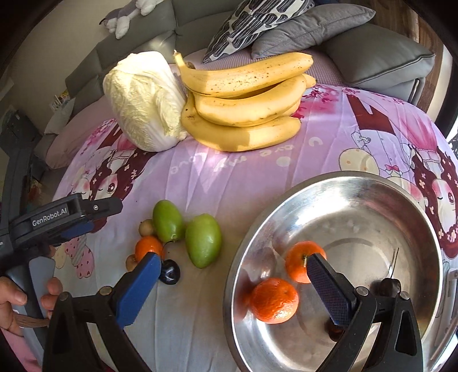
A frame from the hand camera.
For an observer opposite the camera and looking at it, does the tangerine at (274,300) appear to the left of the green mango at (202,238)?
yes
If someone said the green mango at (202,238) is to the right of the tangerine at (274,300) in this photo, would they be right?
no
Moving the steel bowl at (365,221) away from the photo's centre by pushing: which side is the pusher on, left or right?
left
